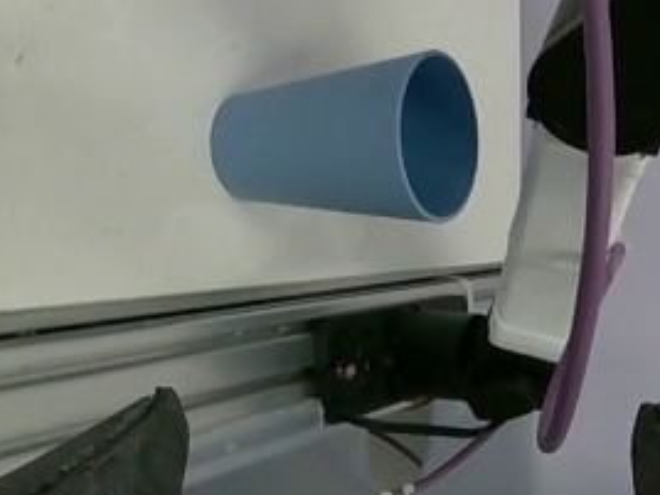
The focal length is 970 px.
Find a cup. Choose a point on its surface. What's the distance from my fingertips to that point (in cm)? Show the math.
Where the fingertips would meet: pixel (406, 416), depth ≈ 14.9 cm
Cup: pixel (380, 136), depth ≈ 46.1 cm
Forward = object depth - fingertip depth = 46.1 - 14.9 = 31.2 cm
Right of the fingertips ≈ -2.5 cm
Down from the fingertips ≈ -9.7 cm
Total distance = sqrt(forward^2 + right^2 + down^2) = sqrt(31.2^2 + (-2.5)^2 + (-9.7)^2) = 32.8 cm
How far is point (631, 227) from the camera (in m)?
0.908
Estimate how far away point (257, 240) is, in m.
0.566
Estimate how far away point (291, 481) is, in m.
0.598
